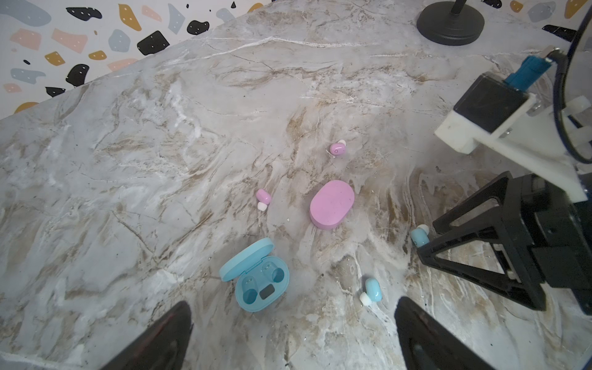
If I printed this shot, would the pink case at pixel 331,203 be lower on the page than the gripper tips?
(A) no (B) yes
A
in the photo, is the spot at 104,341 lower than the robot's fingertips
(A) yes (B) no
A
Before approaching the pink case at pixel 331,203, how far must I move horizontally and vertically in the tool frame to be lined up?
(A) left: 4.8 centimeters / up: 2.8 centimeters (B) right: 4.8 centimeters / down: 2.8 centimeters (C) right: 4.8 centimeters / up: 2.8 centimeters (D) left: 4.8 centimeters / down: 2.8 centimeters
B
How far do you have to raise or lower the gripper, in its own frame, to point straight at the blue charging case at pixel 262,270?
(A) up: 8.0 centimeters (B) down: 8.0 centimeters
B
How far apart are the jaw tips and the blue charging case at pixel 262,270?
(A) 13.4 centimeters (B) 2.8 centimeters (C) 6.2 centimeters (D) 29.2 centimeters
A
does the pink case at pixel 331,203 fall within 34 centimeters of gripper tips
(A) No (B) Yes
B
